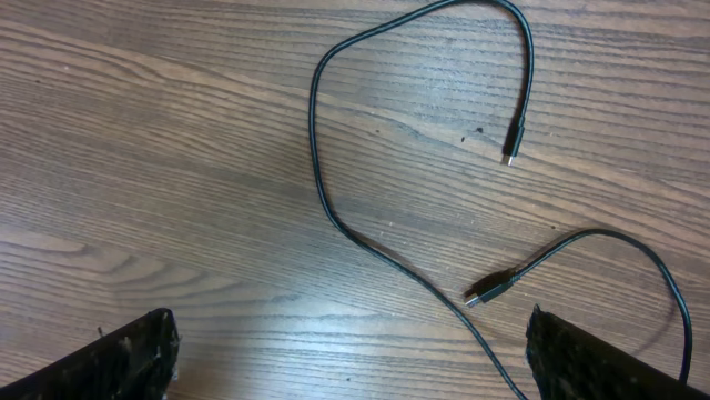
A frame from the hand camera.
gripper advance to level with the small plug at <492, 287>: 164 mm
the small plug at <492, 287> horizontal side vs hand: right
